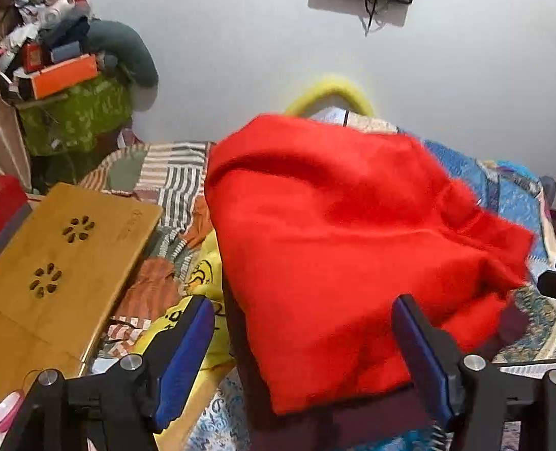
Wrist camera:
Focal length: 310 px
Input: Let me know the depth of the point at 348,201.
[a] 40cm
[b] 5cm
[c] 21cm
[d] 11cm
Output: [c]
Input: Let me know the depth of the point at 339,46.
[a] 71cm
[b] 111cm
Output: [b]
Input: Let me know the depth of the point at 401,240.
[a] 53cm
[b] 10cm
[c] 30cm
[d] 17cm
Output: [d]
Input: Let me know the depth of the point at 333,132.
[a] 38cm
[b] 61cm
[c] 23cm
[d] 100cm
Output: [c]
